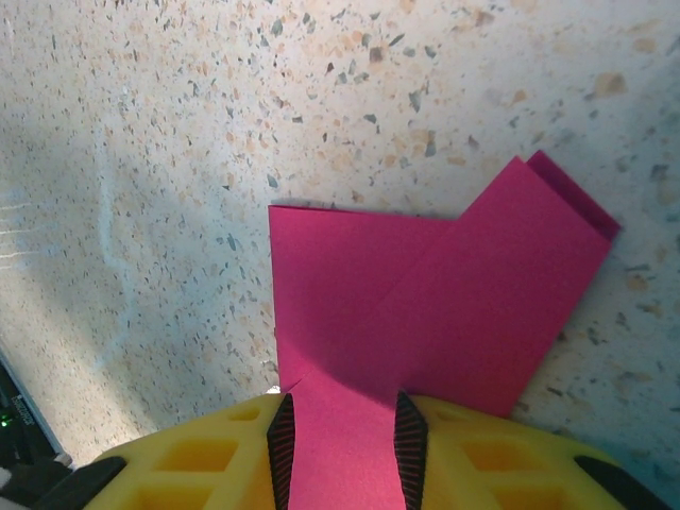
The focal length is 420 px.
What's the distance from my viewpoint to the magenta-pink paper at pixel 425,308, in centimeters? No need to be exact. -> Its depth is about 8 cm.
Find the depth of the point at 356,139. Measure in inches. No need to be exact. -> 3 in from the camera.
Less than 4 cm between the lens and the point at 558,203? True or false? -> False.
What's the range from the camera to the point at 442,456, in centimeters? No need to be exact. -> About 6 cm.
